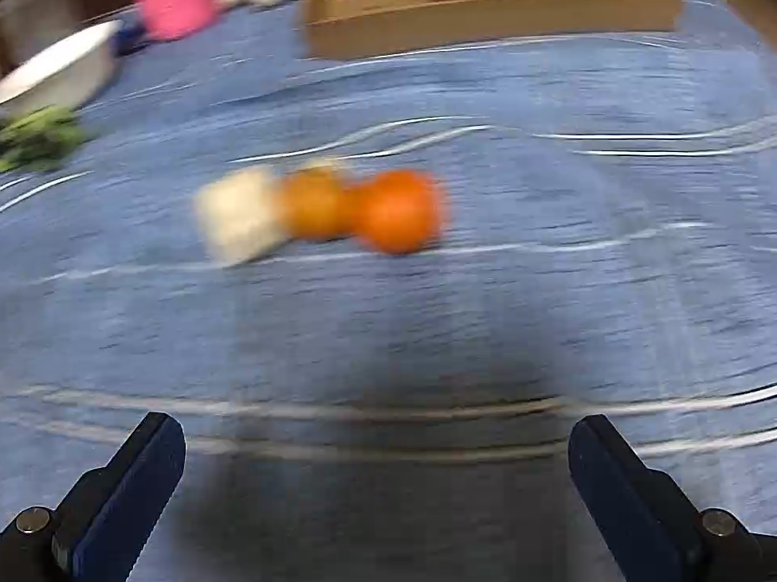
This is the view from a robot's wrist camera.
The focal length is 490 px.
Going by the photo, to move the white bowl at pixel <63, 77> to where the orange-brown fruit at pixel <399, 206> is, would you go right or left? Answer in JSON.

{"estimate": "right"}

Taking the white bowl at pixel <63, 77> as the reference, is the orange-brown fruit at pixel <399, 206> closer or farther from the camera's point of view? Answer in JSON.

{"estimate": "closer"}

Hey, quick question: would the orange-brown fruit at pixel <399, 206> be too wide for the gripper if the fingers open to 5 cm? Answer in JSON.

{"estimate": false}

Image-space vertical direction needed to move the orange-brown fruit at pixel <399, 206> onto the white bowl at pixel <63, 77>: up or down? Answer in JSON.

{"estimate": "up"}

